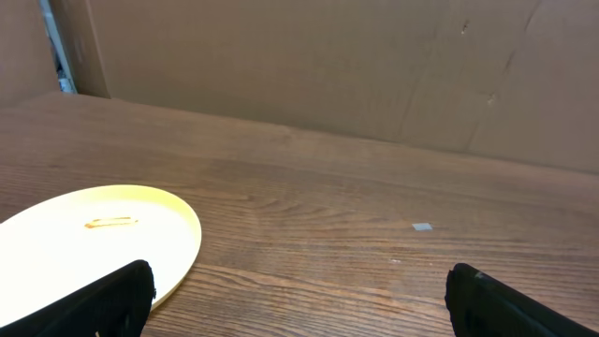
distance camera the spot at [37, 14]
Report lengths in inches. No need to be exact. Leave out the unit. 23
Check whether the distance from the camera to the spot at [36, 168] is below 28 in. Yes
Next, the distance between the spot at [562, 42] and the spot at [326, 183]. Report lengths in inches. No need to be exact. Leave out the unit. 18
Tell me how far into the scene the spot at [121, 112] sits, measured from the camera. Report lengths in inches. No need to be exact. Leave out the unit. 22
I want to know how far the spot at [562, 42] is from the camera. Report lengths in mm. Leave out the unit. 492
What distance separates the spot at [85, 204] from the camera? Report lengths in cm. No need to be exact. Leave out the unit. 34
